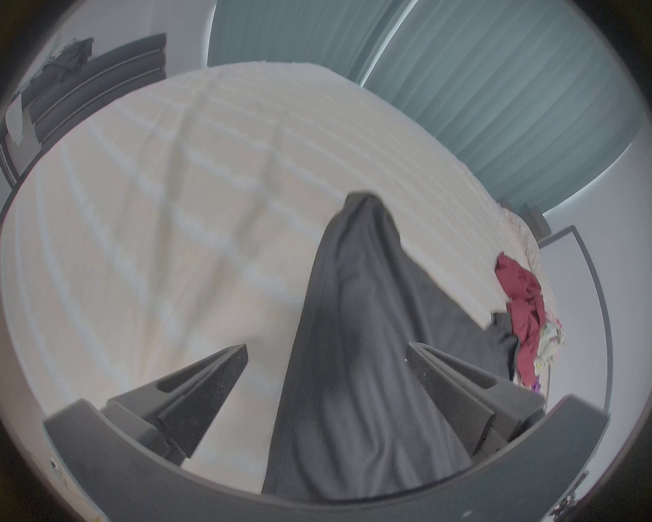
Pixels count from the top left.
### Is point (245,395) nearer to the point the photo was taken from than point (303,155)? Yes or no?
yes

### Checking: how far is point (342,371) from my camera right now in centimeters?
13.8 centimetres or so.

### What's the camera depth reading for point (380,107) in centimeters?
59.1 centimetres, roughly.

### Please report the distance between the lens and point (386,273). (in centimeters)
19.5 centimetres.

### Who is nearer to the camera, point (291,117) or point (239,175)?
Point (239,175), by the look of it.

### what is distance between point (291,117) and point (245,395)
(in centimeters)
I'd say 42.1 centimetres.

### Work out how far point (239,175) is from point (380,107). (in centimeters)
The distance is about 77.3 centimetres.

### what's the real distance point (386,273) to point (303,155)
(in centimeters)
I'd say 20.6 centimetres.

